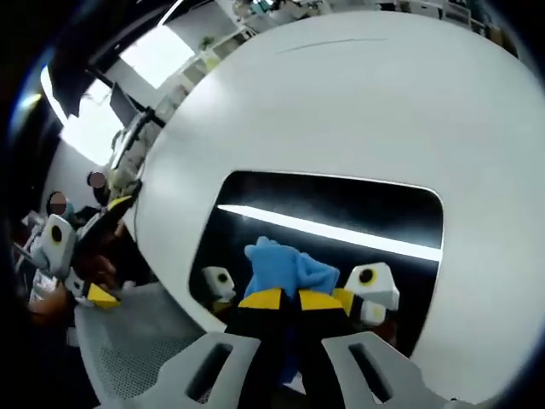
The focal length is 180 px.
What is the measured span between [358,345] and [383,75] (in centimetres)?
29.5

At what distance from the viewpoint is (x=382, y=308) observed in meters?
0.095

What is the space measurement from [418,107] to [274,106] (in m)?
0.198

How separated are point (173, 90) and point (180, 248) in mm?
5203

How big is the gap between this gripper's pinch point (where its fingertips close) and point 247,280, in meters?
0.048

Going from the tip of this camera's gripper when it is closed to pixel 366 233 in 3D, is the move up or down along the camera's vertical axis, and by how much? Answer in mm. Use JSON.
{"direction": "up", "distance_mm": 37}

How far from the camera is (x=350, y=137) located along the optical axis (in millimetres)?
160

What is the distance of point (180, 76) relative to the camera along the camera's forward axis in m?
3.055

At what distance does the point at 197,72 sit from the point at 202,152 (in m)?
4.909

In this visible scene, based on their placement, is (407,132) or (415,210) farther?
(407,132)

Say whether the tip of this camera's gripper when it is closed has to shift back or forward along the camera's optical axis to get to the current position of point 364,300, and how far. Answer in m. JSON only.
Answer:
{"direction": "back", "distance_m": 0.025}

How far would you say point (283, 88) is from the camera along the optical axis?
0.819 ft

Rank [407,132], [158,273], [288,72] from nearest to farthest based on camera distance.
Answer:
[407,132]
[158,273]
[288,72]

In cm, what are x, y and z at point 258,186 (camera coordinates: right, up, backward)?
(-2.5, 2.3, -18.3)

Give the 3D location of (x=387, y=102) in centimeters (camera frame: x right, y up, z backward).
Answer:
(12.2, 12.3, -15.5)

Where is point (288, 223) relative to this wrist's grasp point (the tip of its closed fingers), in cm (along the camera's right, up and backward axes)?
(-0.6, 4.3, -2.4)

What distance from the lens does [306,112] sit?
0.661ft

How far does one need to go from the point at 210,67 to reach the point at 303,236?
13.824 feet

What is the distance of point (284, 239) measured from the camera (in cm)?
14.8

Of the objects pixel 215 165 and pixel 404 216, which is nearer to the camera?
pixel 404 216

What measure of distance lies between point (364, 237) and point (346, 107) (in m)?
0.151

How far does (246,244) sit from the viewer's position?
6.42 inches

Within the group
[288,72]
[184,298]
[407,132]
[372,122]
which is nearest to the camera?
[407,132]

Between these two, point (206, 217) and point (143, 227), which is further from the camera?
point (143, 227)

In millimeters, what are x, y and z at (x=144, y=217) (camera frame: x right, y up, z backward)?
(-313, -21, -320)

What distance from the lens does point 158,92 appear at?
10.018 feet

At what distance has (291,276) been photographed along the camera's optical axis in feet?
0.359
